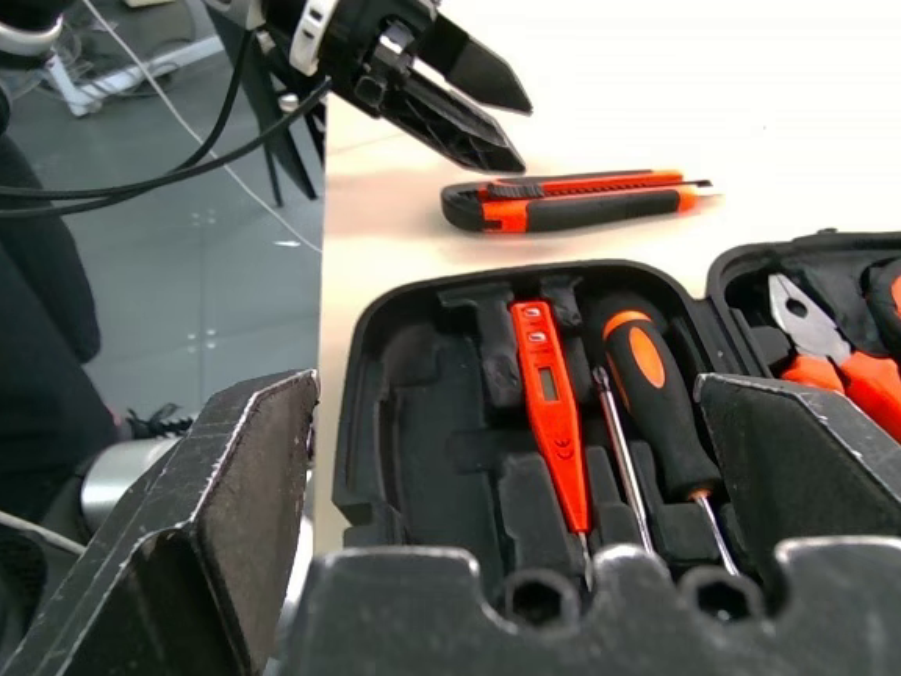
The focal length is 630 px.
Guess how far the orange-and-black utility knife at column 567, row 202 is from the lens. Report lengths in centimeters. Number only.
32.8
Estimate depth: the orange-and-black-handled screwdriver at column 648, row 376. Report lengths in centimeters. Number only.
23.3
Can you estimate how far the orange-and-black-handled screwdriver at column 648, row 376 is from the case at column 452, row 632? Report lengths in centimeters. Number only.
19.9
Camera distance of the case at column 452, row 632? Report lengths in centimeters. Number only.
4.6
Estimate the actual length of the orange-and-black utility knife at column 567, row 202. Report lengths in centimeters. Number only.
14.9
